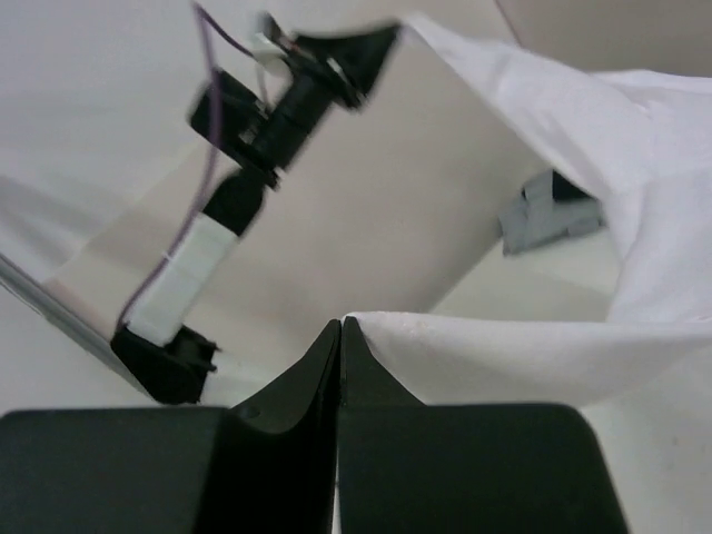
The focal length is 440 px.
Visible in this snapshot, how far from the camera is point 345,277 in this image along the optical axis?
3.052 feet

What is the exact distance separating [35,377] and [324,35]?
752 mm

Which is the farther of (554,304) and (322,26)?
(322,26)

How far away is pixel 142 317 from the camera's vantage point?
0.504 m

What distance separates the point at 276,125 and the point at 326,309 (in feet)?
1.689

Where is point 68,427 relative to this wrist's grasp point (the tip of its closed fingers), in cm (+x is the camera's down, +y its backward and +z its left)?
(-0.7, 11.6, 1.7)

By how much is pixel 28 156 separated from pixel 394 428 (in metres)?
0.915

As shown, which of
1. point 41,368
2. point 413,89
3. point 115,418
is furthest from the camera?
point 413,89

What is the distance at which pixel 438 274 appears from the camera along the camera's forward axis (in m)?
1.008

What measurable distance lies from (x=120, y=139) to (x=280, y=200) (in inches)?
11.75

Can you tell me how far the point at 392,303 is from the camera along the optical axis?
98.2cm

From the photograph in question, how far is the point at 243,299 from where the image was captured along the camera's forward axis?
86.4cm

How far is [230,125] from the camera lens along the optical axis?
1.546 feet

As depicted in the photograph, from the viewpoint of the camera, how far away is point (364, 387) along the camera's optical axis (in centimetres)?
8.7

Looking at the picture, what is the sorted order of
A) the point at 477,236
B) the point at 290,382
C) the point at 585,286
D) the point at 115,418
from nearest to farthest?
the point at 115,418 → the point at 290,382 → the point at 585,286 → the point at 477,236

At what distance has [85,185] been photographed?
0.762 metres

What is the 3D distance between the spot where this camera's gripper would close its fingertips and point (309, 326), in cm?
78.8

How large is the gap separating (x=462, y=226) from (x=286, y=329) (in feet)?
1.499

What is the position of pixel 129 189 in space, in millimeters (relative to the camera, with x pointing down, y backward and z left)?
(-147, -786, 413)

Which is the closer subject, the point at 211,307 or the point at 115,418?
the point at 115,418

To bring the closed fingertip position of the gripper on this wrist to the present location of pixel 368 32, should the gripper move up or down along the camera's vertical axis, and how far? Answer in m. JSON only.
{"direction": "up", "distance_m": 0.281}

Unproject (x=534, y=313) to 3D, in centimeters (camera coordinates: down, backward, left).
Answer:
(7.0, -72.3, -29.2)

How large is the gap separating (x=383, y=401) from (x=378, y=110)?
0.871m

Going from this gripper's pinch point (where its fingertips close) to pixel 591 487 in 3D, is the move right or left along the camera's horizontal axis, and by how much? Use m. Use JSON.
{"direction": "right", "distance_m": 0.021}

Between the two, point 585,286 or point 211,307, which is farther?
point 211,307

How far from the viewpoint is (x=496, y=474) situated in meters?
0.031

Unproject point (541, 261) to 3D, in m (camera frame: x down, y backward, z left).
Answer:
(-0.017, -0.808, -0.339)
